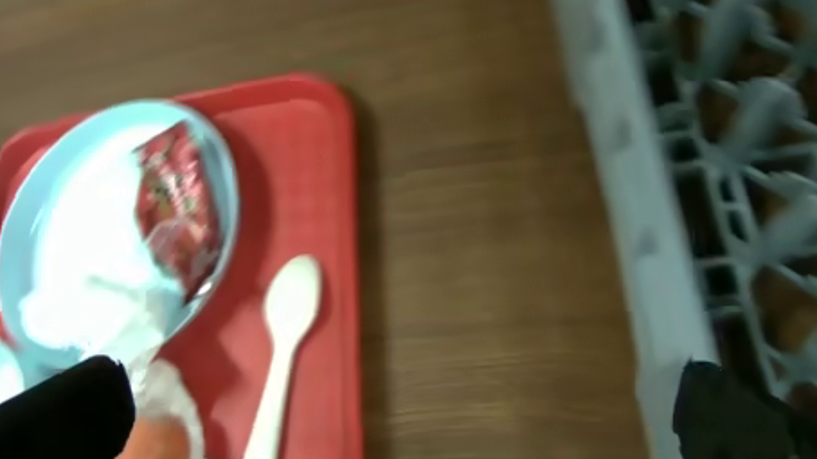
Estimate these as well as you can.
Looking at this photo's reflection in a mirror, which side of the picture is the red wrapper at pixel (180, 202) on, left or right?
right

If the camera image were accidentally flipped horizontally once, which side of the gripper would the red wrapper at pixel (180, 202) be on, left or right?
right

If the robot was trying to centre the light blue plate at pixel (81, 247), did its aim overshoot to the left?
no

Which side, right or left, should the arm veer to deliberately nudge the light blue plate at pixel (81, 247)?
left

